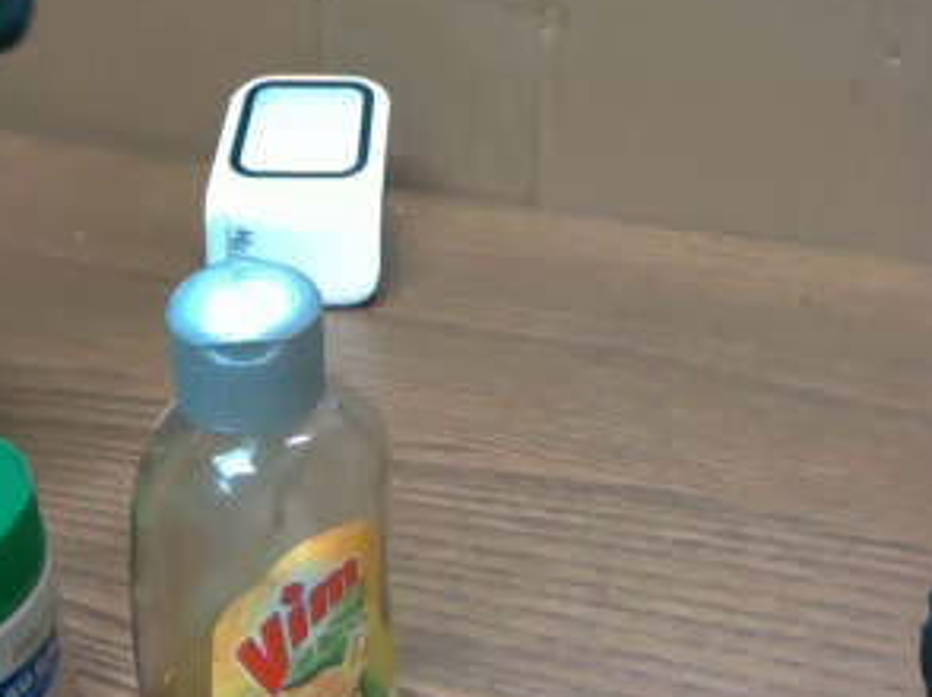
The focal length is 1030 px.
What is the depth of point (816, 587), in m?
0.355
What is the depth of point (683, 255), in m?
0.594
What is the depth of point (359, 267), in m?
0.524
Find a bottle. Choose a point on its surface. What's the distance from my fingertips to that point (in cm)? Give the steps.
Where the fingertips would meet: at (432, 617), depth ~ 9.5 cm
Bottle: at (264, 625), depth ~ 21.9 cm
Ahead = object depth - fingertip depth = 21.9 - 9.5 = 12.4 cm
Right of the fingertips ~ -3.6 cm
Down from the fingertips ~ 4.8 cm
Total distance = sqrt(ahead**2 + right**2 + down**2) = sqrt(12.4**2 + (-3.6)**2 + 4.8**2) = 13.8 cm
